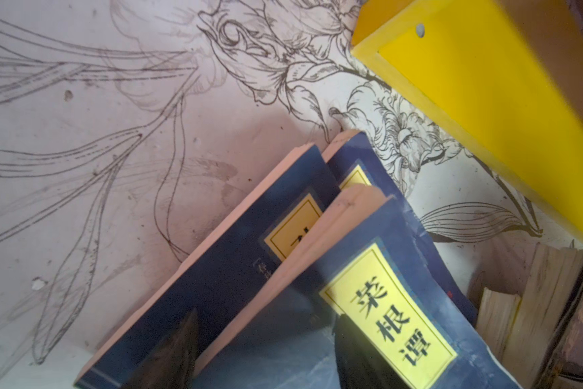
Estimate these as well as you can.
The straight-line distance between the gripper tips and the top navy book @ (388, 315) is 0.062 meters.
